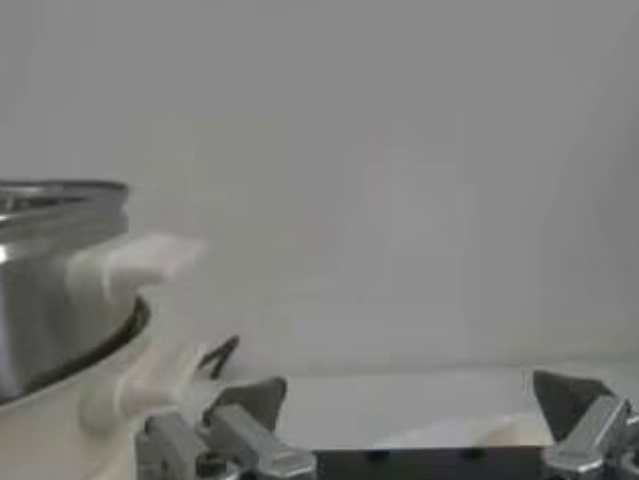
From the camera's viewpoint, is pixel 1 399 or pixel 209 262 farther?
pixel 209 262

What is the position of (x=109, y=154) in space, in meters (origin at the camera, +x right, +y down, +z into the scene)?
(-0.199, -0.082, 0.671)

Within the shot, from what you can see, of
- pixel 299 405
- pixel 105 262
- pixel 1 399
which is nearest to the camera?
pixel 1 399

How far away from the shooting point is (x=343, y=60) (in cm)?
64.1

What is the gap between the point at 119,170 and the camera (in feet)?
2.208

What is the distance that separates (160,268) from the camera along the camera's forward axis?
1.123 feet

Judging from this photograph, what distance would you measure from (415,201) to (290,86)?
0.531 ft

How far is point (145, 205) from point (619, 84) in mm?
476

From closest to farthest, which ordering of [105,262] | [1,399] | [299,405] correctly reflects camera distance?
[1,399], [105,262], [299,405]

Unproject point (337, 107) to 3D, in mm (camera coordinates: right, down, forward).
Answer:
(19, -127, 648)

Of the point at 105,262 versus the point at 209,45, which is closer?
the point at 105,262

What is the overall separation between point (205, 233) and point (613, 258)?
41.0 cm

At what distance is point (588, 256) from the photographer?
65.5cm

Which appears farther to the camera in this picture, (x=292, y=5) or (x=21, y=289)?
(x=292, y=5)

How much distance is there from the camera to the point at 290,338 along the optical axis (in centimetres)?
68.7

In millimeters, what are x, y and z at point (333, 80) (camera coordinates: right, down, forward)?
(15, -152, 644)

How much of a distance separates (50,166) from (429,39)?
0.384 m

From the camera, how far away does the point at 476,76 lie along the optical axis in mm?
635

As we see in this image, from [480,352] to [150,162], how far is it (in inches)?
15.00

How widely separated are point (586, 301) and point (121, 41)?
52.1 cm

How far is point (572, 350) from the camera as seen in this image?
67.8cm

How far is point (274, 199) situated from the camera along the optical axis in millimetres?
666

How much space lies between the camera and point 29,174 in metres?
0.681
